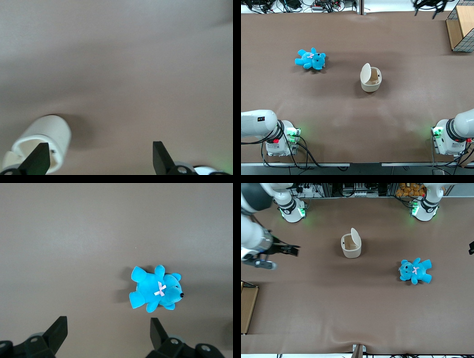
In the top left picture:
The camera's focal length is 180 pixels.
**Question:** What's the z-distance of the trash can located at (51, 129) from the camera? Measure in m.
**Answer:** 0.515m.

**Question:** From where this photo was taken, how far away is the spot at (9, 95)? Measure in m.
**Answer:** 0.573m.

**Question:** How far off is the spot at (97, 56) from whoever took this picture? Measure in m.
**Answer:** 0.521m.

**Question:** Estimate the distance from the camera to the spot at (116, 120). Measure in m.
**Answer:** 0.602m.

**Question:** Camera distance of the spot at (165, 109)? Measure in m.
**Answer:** 0.583m.

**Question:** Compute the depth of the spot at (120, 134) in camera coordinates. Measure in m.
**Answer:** 0.621m.

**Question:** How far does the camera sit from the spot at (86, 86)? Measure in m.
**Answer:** 0.557m.

